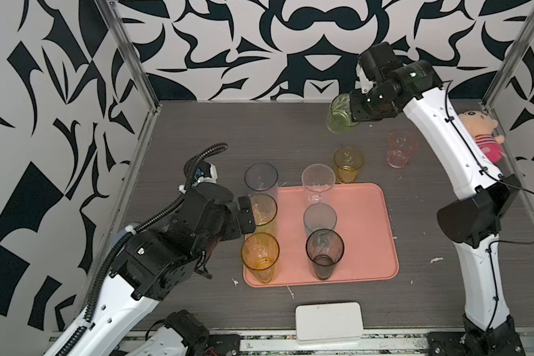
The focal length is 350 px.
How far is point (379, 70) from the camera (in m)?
0.66
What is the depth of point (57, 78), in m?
0.81
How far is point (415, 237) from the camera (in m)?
0.93
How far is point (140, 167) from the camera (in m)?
1.10
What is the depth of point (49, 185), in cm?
79.6
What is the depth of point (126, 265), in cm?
45.9
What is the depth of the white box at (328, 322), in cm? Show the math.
Edges: (293, 322), (363, 322)
True size ≈ 14.7 cm
Apparent size = 363 - 293 = 70 px
Depth = focal length · true size / apparent size = 350 · 14.7 / 70 = 73.5 cm
